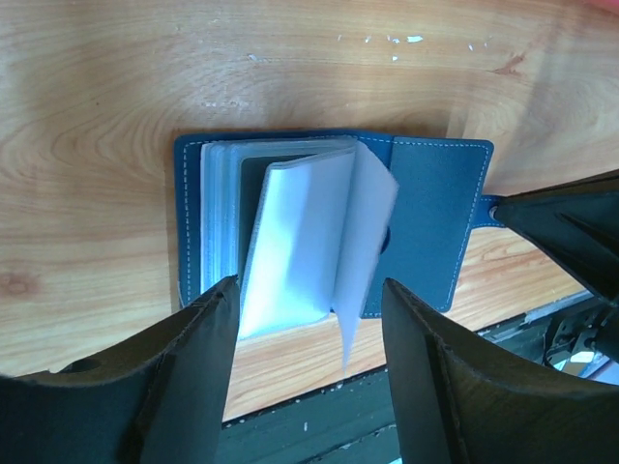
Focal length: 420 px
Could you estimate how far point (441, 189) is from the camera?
about 21.1 cm
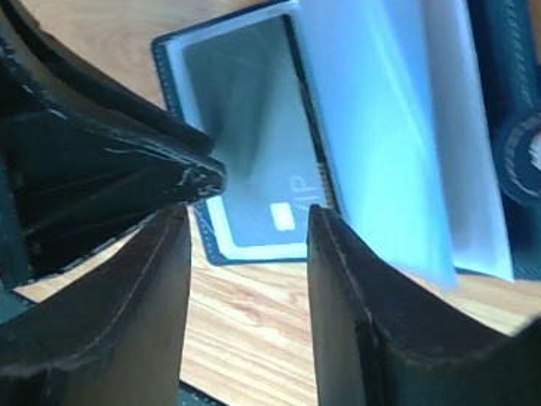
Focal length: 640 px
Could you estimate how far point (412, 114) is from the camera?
about 18.1 cm
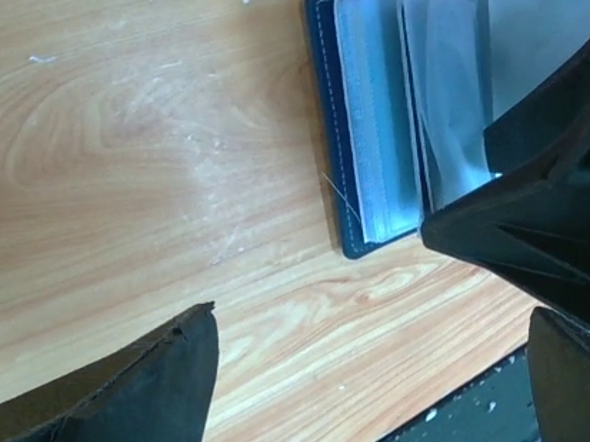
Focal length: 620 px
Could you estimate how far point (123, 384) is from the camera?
about 9.8 cm
